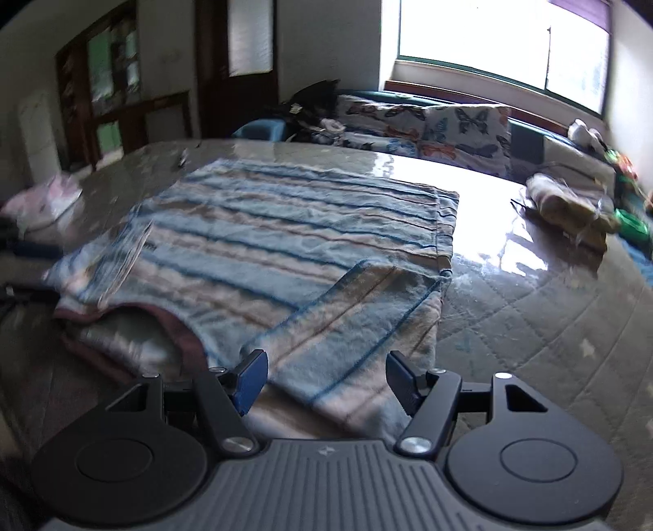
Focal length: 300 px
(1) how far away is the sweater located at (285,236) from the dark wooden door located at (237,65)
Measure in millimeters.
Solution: 2898
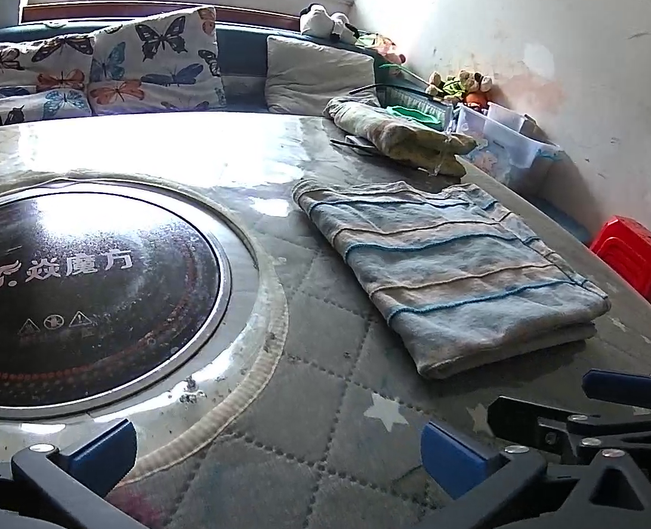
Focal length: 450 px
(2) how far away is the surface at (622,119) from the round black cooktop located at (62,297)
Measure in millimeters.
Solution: 1889
